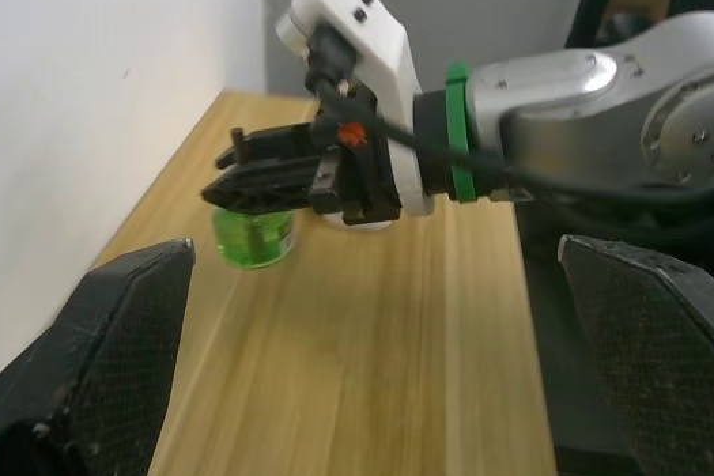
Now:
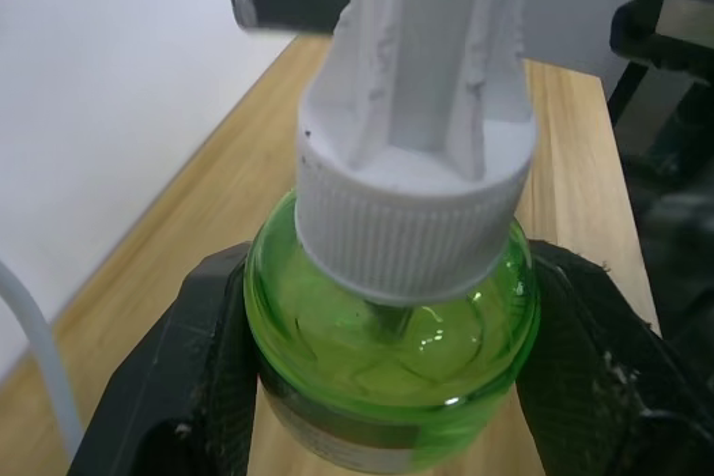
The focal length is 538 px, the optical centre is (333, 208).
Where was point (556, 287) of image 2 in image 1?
on the gripper
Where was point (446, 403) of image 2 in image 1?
moved
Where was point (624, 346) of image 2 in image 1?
on the gripper
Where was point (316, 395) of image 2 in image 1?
moved
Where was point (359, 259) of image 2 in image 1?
moved
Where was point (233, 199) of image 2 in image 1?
hidden
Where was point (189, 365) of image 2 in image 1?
on the gripper
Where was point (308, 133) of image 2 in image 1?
moved
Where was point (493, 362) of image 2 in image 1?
moved
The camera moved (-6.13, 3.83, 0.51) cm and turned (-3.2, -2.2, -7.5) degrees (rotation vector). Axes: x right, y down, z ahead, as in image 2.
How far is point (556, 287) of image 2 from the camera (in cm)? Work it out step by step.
Same point in image 1: it moves with the camera, so can't triangulate
Depth by eye ≈ 7.3 cm
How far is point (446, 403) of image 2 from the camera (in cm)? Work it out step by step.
Same point in image 1: it moved, so can't triangulate
Depth by eye ≈ 6.6 cm
